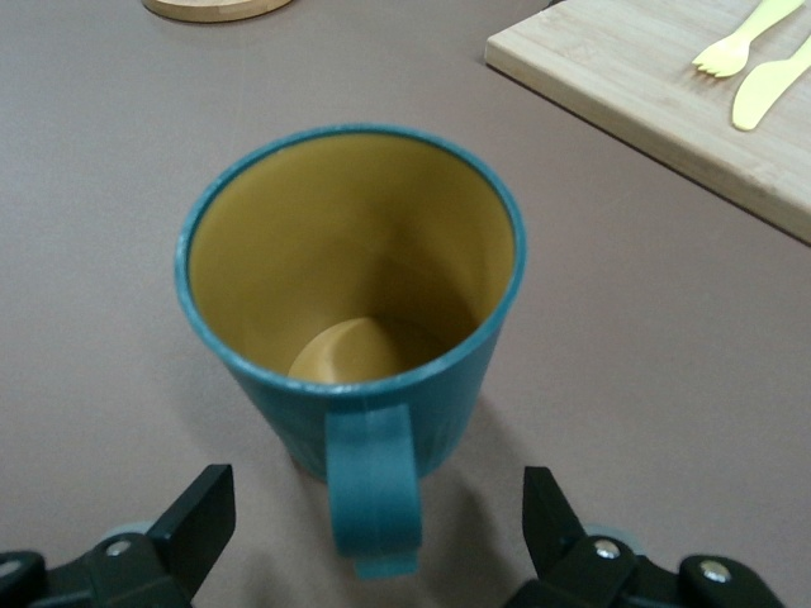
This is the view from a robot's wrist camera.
Shift the hand to face the cutting board seen at <610, 60>: how much over and up or down? Tell me briefly. It needs 0.137 m right and 0.207 m up.
How far must you still advance to be level with the cutting board seen at <610, 60>? Tell me briefly. About 0.164 m, forward only.
Suppose you drive the end effector forward by 0.05 m. Would you still come up short of the cup seen at <350, 260>? (yes/no) No
In the wrist-mounted camera's frame, is an up or a down shift needed to point at the cup seen at <350, 260>? Tell me briefly. Move the hand up.
Looking at this frame, should the TCP go left to align with the cup seen at <350, 260>? (yes/no) Yes
